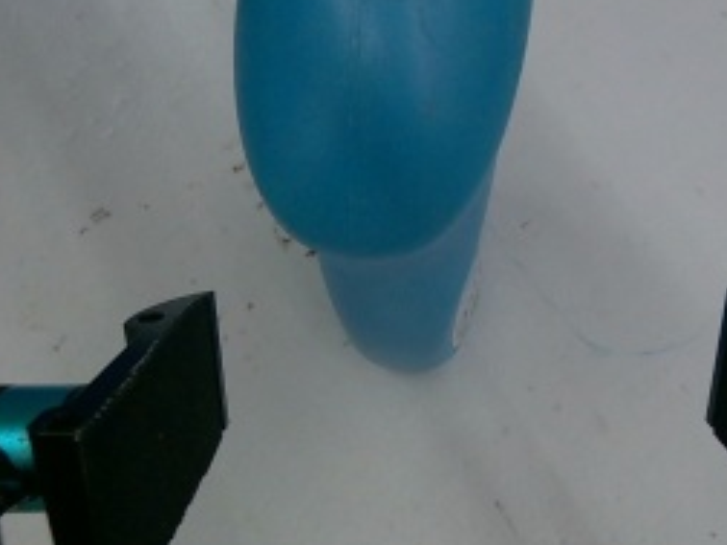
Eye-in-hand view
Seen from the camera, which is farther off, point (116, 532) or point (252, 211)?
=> point (252, 211)
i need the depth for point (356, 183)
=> 0.104 m
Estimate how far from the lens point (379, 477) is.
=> 0.237 m
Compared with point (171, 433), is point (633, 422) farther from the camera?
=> yes
